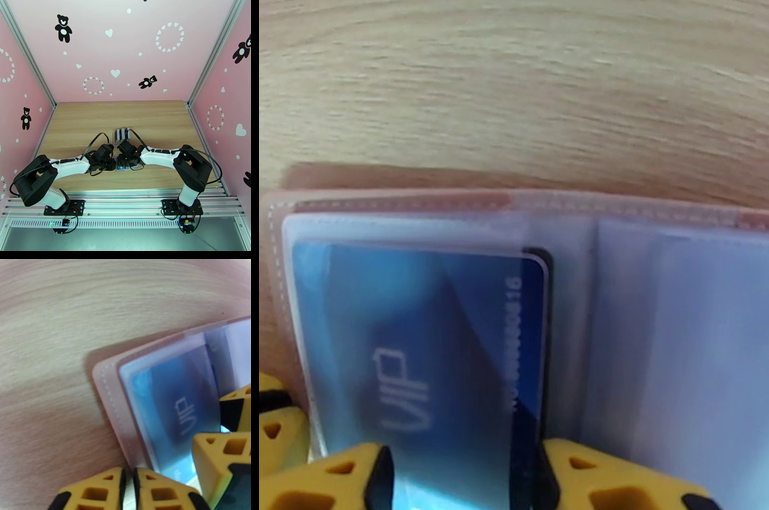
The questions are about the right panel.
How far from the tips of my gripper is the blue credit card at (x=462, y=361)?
2.4 centimetres
